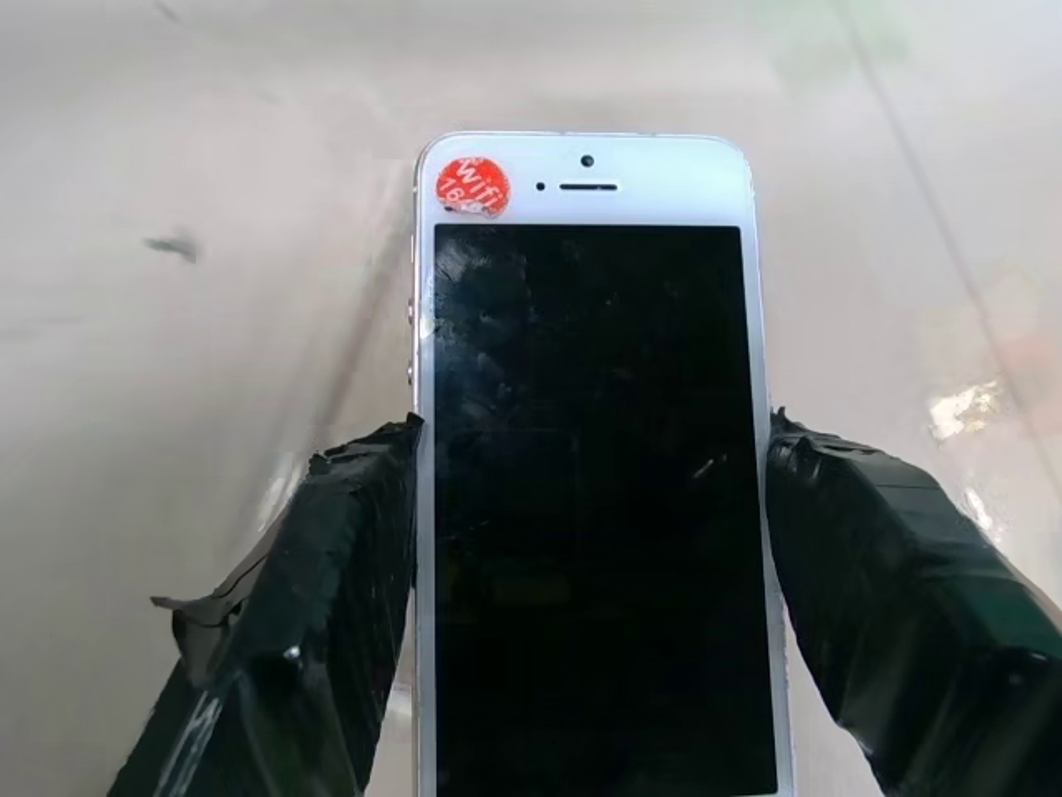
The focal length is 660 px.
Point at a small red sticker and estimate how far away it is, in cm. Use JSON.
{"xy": [473, 183], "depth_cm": 10.6}
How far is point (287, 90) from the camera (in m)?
0.151
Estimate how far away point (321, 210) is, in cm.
14.7
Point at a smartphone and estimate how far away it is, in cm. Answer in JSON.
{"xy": [603, 643], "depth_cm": 9.0}
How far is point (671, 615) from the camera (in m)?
0.092
